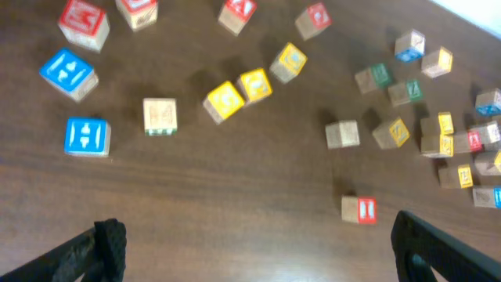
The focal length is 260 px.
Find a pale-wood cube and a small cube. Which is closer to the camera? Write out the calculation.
Pale-wood cube: at (341, 131), depth ≈ 32.5 cm
Small cube: at (66, 71), depth ≈ 22.3 cm
Compare the depths: 22.3 < 32.5
Answer: small cube
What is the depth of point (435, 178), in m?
0.422
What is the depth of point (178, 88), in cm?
28.7
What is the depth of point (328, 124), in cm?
35.6
